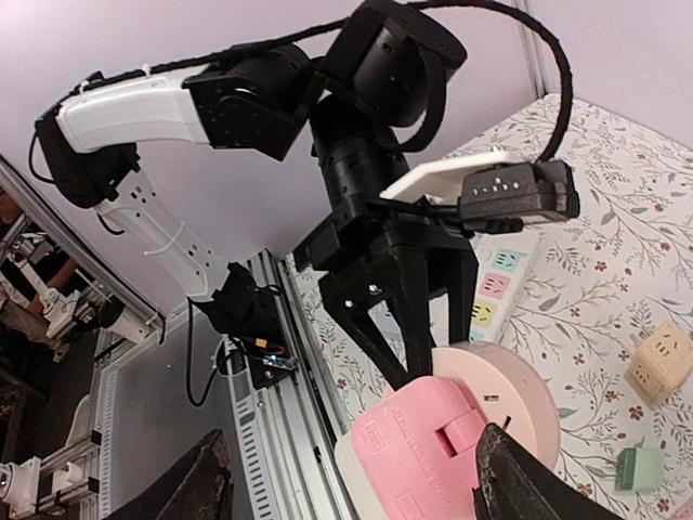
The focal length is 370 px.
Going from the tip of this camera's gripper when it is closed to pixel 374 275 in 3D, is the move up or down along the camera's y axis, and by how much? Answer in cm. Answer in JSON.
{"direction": "up", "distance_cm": 4.4}

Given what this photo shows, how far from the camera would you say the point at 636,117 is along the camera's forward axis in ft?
1.694

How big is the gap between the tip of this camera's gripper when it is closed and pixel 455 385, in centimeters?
7.7

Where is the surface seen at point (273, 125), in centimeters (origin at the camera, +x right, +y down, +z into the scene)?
(-4.6, -8.3, 21.6)

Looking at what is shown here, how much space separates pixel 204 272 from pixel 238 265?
0.203 ft

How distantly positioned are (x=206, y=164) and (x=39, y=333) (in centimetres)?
334.9

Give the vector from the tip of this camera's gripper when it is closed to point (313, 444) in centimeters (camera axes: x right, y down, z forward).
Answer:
(-4.5, 18.4, 33.4)

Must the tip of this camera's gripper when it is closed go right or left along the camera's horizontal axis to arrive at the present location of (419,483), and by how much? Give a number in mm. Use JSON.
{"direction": "right", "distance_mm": 28}

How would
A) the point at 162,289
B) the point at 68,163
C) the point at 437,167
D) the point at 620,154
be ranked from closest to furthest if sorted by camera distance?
the point at 437,167
the point at 68,163
the point at 620,154
the point at 162,289

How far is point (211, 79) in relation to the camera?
20.2cm

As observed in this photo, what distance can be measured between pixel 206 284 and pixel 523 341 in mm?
400

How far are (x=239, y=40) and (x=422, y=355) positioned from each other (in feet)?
1.854

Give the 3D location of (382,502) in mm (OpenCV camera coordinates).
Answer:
(15, 104, 133)

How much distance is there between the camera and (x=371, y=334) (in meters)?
0.199

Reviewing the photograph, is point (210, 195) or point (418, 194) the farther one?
point (210, 195)

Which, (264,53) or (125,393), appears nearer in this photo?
(264,53)

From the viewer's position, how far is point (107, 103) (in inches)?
9.38

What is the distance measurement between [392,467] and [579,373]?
12.34 inches

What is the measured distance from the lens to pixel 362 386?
45.7 cm

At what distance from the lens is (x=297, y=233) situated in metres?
0.762

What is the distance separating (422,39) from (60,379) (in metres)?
3.733

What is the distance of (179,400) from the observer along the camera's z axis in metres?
0.579

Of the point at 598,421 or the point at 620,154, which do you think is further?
the point at 620,154

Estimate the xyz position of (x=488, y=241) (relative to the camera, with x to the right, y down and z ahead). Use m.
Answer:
(0.192, -0.023, 0.479)

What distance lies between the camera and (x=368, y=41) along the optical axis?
0.596 feet

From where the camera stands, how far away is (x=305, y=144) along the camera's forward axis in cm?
66.1

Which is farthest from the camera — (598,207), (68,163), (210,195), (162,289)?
(162,289)
